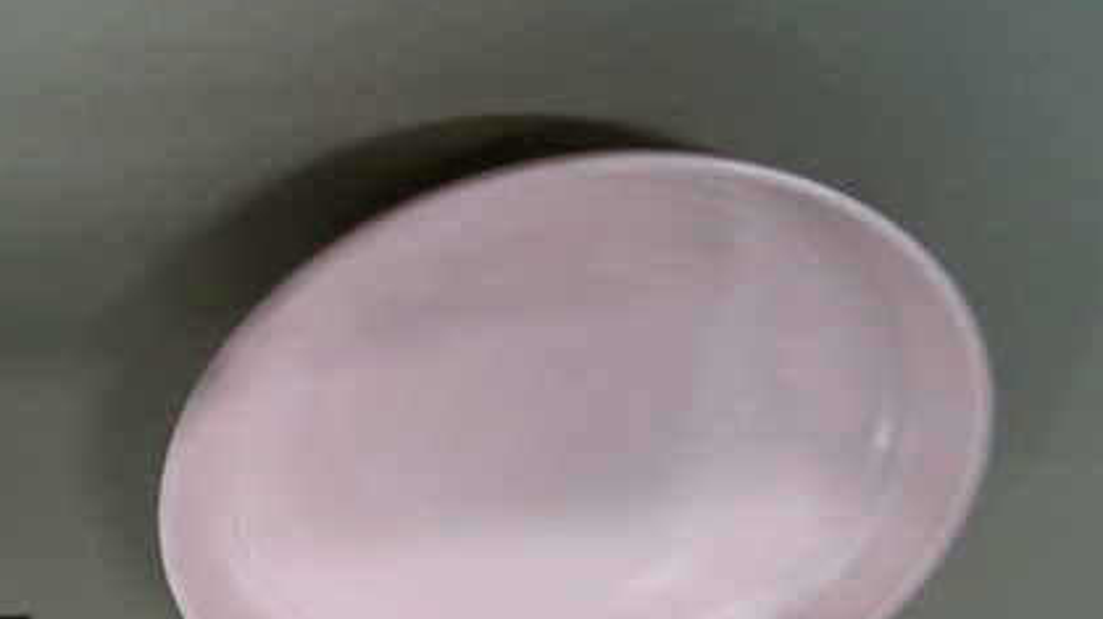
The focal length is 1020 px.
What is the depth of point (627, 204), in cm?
22.1
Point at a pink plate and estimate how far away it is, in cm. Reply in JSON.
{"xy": [580, 443], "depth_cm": 26.1}
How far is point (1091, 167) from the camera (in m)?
0.235
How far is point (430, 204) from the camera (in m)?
0.203
